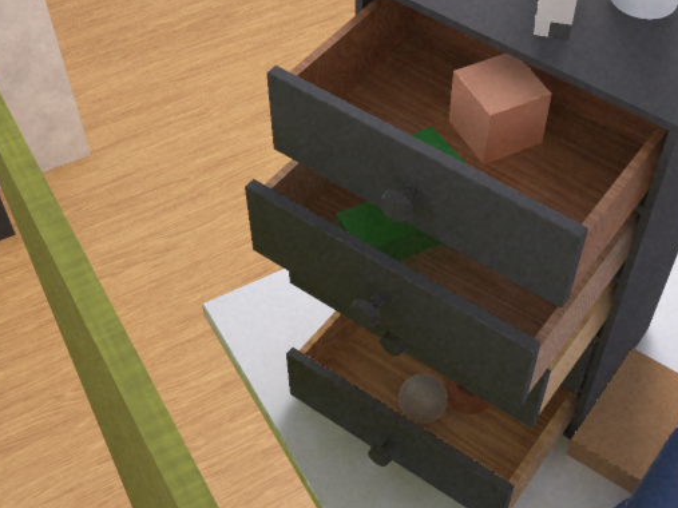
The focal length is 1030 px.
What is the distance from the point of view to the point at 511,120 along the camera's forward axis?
865 mm

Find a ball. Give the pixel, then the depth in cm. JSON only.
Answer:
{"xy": [423, 399], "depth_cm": 114.8}

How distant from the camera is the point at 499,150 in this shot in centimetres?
88.7

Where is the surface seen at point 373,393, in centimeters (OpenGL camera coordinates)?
(4.1, -16.6, -121.5)

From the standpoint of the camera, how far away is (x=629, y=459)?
44.29 inches

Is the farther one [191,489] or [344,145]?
[344,145]

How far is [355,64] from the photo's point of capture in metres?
0.94

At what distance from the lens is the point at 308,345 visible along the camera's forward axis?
3.853ft

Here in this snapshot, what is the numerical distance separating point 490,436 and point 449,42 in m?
0.46

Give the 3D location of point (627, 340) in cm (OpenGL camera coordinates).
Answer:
(33.1, -9.9, -115.5)

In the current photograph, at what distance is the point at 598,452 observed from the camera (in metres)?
1.13

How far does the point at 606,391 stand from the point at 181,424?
1260 millimetres

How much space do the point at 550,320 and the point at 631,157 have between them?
0.18m

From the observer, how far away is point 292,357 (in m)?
1.15

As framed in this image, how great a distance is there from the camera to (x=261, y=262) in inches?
98.90

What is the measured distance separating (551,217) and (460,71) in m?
0.20
